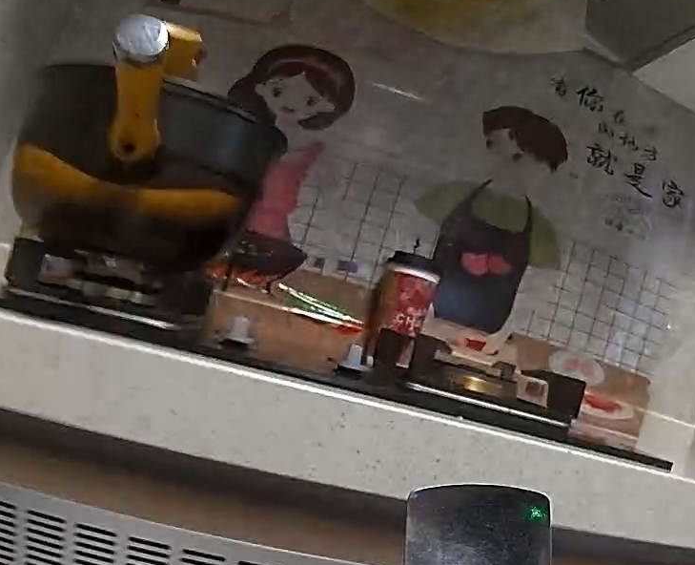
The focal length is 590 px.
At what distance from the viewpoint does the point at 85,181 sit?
1.650 ft

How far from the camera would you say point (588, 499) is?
0.347m

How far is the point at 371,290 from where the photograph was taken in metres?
0.941

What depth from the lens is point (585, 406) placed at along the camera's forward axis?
95.8cm

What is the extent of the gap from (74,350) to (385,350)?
0.418m

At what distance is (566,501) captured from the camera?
344mm

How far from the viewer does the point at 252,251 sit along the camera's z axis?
924mm

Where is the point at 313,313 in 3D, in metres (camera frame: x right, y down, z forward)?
(-0.054, 0.048, 0.929)

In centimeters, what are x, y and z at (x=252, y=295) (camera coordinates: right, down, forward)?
(-15.0, 1.6, 92.0)

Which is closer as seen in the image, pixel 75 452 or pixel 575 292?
pixel 75 452

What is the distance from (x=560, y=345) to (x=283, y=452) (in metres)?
0.763

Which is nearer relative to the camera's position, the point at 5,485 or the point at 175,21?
the point at 5,485

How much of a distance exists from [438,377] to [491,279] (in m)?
0.376

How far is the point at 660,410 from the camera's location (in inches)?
38.89

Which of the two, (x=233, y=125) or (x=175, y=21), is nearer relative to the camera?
(x=233, y=125)

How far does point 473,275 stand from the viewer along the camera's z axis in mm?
962

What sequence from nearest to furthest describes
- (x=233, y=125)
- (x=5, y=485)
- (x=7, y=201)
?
(x=5, y=485) → (x=233, y=125) → (x=7, y=201)

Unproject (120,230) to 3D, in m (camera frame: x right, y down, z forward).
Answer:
(-0.216, -0.059, 0.532)

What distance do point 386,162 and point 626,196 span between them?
450 millimetres

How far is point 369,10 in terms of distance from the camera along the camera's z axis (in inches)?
38.07

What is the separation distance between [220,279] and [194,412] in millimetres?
607

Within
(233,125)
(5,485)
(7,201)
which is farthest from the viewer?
(7,201)

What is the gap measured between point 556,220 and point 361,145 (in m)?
0.359
